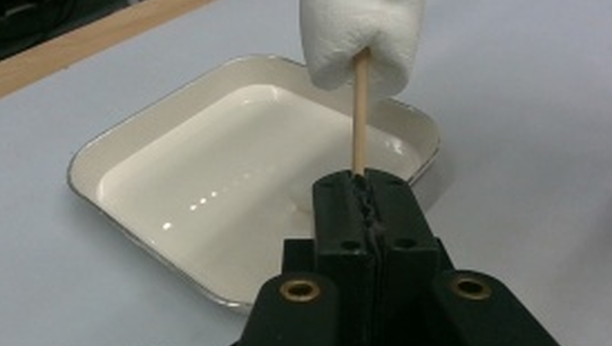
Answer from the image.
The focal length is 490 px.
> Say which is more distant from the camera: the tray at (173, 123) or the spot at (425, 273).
The tray at (173, 123) sits farther back.
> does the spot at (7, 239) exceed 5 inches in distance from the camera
Yes
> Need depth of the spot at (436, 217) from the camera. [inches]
The spot at (436, 217) sits about 9.1 inches away.
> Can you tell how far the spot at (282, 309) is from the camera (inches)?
2.6 inches, roughly.
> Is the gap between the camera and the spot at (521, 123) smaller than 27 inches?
Yes
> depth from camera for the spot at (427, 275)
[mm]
Maybe 76 millimetres.
